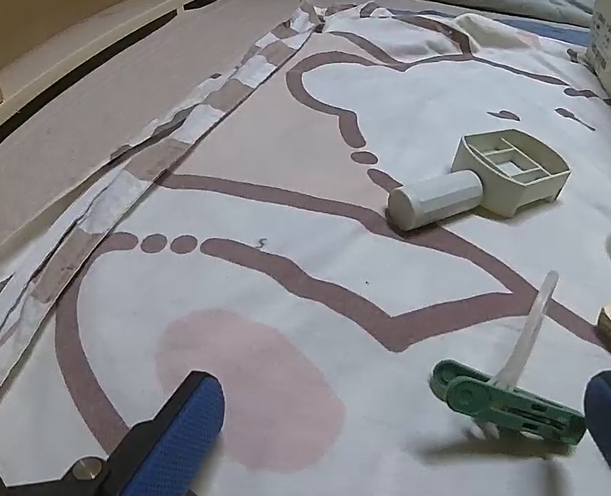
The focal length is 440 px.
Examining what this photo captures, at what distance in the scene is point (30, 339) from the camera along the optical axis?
13.5 centimetres

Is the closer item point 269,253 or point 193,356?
point 193,356

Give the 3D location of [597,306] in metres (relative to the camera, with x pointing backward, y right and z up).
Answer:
(-0.152, 0.121, -0.025)

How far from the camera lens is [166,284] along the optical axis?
158 millimetres

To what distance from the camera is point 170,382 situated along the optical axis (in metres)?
0.129

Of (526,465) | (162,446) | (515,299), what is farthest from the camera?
(515,299)

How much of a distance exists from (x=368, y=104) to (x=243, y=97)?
8.4 cm

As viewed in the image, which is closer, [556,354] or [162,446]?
[162,446]

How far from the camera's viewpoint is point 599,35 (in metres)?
0.327

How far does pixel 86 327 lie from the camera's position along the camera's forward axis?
5.53 inches

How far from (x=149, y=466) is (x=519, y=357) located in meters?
0.123

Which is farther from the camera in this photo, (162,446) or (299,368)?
(299,368)

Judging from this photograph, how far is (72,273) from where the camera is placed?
156mm

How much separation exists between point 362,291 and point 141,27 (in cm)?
54.6

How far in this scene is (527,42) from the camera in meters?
0.377

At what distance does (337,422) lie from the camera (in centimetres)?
12.1

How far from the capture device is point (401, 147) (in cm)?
23.9

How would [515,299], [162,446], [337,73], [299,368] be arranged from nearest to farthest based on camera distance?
[162,446] → [299,368] → [515,299] → [337,73]

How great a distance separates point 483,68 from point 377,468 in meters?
0.362

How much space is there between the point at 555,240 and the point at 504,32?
1.004ft

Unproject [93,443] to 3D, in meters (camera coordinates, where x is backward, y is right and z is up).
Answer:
(-0.112, -0.068, -0.058)

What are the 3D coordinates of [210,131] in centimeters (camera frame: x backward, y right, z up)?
(-24.1, -5.6, 6.6)

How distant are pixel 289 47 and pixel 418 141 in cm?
14.9
